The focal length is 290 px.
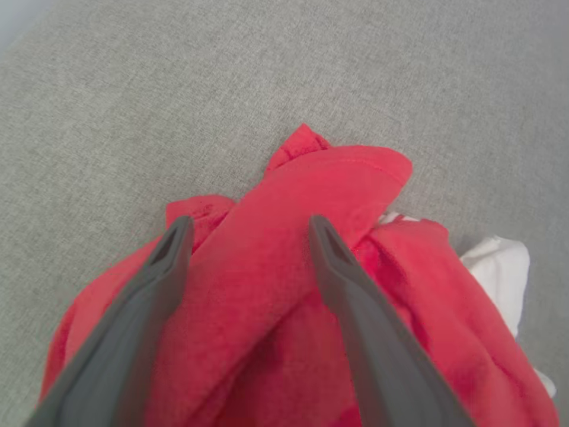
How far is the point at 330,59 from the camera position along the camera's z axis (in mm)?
200

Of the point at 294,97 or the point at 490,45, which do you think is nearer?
the point at 294,97

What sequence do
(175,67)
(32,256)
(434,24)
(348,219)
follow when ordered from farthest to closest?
(434,24)
(175,67)
(32,256)
(348,219)

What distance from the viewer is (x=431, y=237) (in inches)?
5.23

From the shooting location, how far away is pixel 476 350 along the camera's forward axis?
4.19 inches

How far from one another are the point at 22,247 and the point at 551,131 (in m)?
0.376

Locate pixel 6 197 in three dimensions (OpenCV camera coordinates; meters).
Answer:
(-0.159, -0.009, 0.150)

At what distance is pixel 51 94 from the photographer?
0.167m

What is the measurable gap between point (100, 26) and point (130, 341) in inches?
8.51

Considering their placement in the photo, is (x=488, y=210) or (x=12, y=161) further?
(x=488, y=210)

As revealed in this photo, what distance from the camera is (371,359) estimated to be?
6.3 centimetres

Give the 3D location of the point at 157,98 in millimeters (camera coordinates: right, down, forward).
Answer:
(-80, -72, 174)

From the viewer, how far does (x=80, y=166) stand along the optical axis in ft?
0.521

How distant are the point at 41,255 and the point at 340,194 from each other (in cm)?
16.0

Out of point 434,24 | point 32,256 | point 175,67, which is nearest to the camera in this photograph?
point 32,256

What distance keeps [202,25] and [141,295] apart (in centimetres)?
19.3

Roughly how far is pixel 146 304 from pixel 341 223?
0.077 meters

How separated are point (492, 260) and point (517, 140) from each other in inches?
4.41

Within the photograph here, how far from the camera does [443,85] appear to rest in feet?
0.708

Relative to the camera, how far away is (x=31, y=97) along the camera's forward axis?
165 millimetres

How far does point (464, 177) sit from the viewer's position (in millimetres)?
204

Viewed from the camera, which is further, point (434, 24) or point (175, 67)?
point (434, 24)

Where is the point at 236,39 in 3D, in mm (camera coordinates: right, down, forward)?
(-33, -118, 191)
